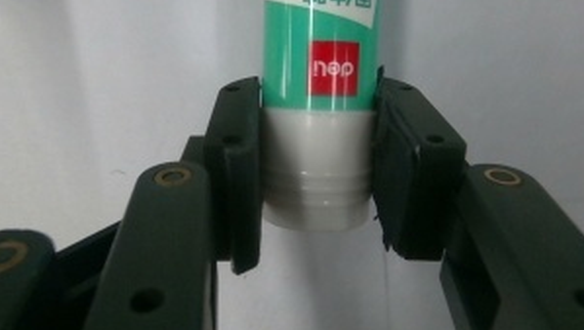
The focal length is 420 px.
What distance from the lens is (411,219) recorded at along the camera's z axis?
80mm

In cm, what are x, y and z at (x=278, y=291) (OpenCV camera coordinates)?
(-0.4, 3.9, 13.1)

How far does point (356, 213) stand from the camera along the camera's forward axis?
3.78 inches

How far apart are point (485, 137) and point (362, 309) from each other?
0.061m

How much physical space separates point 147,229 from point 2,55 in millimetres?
103

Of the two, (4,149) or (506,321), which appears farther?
(4,149)

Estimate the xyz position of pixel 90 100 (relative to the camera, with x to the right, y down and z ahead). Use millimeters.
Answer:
(-61, -19, 125)

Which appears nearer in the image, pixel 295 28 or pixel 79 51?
pixel 295 28

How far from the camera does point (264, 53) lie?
97 mm

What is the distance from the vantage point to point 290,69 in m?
0.092

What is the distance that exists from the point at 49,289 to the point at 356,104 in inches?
2.62

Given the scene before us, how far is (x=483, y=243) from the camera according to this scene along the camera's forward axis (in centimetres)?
6.6

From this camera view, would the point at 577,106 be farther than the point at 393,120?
Yes

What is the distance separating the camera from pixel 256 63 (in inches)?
4.61

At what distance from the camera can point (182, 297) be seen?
0.051 meters

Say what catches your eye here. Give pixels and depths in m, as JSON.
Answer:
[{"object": "glue stick", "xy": [321, 36], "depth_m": 0.089}]

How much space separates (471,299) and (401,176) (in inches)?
0.94

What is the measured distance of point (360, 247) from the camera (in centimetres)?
12.5
